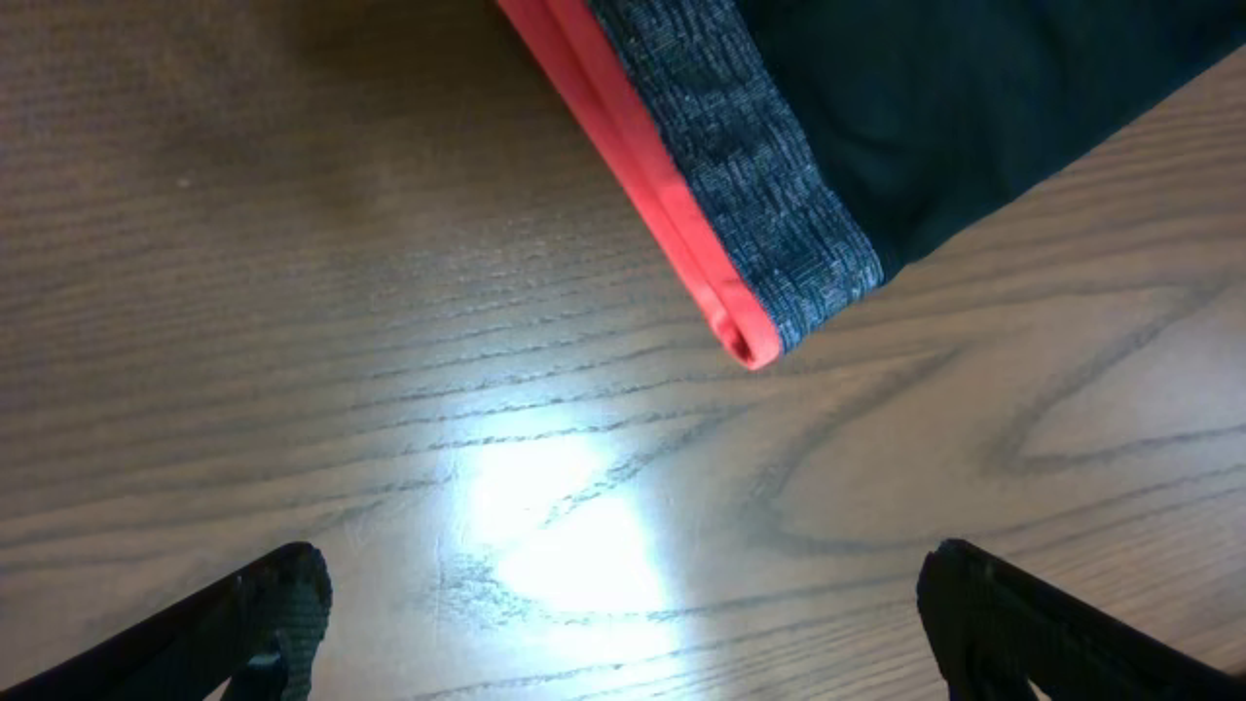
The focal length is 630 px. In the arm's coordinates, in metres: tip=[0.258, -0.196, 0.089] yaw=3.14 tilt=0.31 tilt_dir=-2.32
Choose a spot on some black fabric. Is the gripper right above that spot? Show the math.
Black fabric: pixel (954, 94)
Going straight down, the gripper lands at: (553, 390)
Error right in the image ≈ 0.120 m
Error up in the image ≈ 0.088 m
Image right, in the arm's axes = (cos(yaw), sin(yaw)) = (cos(3.14), sin(3.14)) = (-1.000, 0.002)
Image up, in the arm's axes = (-sin(yaw), cos(yaw)) = (-0.002, -1.000)
Move = error right · image right + error up · image up = 0.120 · (-1.000, 0.002) + 0.088 · (-0.002, -1.000) = (-0.120, -0.088) m
Target = tip + move = (0.258, -0.196) + (-0.120, -0.088) = (0.138, -0.284) m
Length of the move = √((-0.120)² + (-0.088)²) = 0.149 m
Lined up (within 0.02 m)? 0.149 ≥ 0.02, so no
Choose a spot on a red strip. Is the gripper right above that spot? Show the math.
Red strip: pixel (559, 41)
Going straight down, the gripper lands at: (553, 390)
Error right in the image ≈ 0.002 m
Error up in the image ≈ 0.095 m
Image right, in the arm's axes = (cos(yaw), sin(yaw)) = (cos(3.14), sin(3.14)) = (-1.000, 0.002)
Image up, in the arm's axes = (-sin(yaw), cos(yaw)) = (-0.002, -1.000)
Move = error right · image right + error up · image up = 0.002 · (-1.000, 0.002) + 0.095 · (-0.002, -1.000) = (-0.002, -0.095) m
Target = tip + move = (0.258, -0.196) + (-0.002, -0.095) = (0.256, -0.291) m
Length of the move = √((-0.002)² + (-0.095)²) = 0.095 m
Lined up (within 0.02 m)? 0.095 ≥ 0.02, so no
